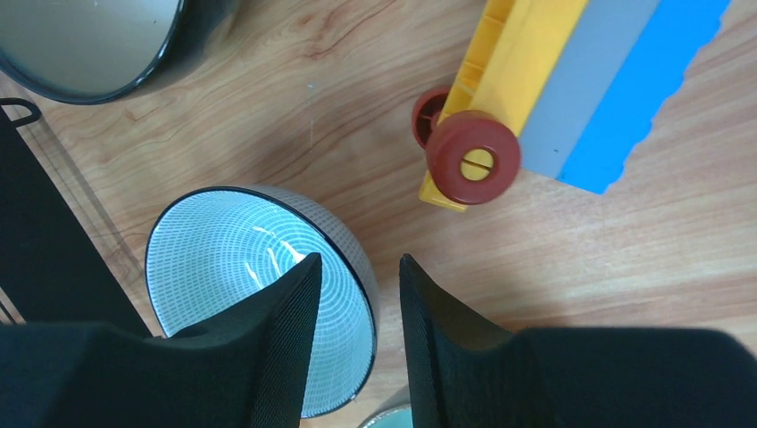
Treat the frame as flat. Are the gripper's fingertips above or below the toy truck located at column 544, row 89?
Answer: Below.
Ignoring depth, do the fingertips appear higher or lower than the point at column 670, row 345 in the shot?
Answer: Higher.
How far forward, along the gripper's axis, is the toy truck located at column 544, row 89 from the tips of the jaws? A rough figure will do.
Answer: Roughly 2cm.
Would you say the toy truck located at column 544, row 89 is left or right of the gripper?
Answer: Right.
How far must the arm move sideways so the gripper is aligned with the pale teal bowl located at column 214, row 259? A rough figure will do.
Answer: 7cm left.
